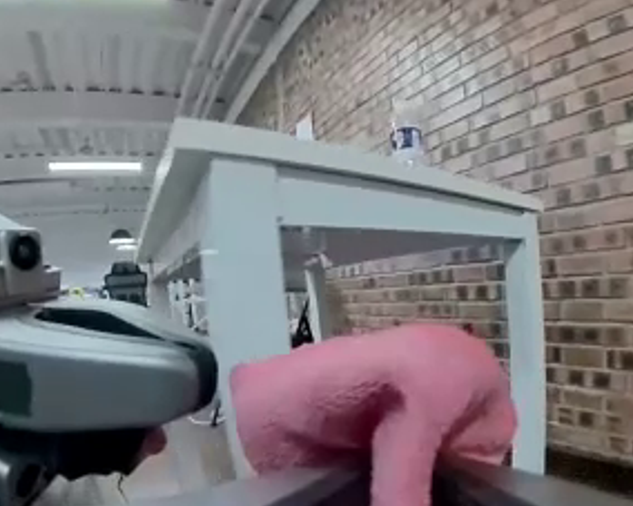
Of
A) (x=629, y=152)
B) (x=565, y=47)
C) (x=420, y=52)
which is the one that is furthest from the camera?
(x=420, y=52)

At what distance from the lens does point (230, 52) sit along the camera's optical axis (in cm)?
275.7

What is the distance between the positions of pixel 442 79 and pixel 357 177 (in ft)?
3.294

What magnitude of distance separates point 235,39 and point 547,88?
2641 millimetres

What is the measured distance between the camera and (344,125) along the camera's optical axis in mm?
1625

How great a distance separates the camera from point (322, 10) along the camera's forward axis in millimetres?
1862

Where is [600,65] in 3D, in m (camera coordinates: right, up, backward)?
(0.657, 0.494, -0.594)

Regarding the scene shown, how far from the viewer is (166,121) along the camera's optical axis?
3.865 metres

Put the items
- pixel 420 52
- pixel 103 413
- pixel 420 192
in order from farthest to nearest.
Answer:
pixel 420 52 > pixel 420 192 > pixel 103 413

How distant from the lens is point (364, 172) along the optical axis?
12.19 inches

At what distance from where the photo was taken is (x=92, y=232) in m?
4.751

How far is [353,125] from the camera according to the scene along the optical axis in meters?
1.556

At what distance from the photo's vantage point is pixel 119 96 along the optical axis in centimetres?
359.6

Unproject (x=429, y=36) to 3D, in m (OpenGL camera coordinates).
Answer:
(0.375, 0.819, -1.116)

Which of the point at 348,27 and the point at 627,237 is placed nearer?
the point at 627,237

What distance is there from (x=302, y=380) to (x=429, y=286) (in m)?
1.122

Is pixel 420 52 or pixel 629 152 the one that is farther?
pixel 420 52

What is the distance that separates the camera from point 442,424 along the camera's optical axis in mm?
85

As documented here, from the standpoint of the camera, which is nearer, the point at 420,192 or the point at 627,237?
the point at 420,192

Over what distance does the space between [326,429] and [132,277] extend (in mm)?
4330

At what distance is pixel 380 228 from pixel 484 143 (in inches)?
31.65

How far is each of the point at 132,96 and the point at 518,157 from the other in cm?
416.6

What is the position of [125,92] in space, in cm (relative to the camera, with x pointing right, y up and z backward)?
(-219.8, 179.7, -363.1)
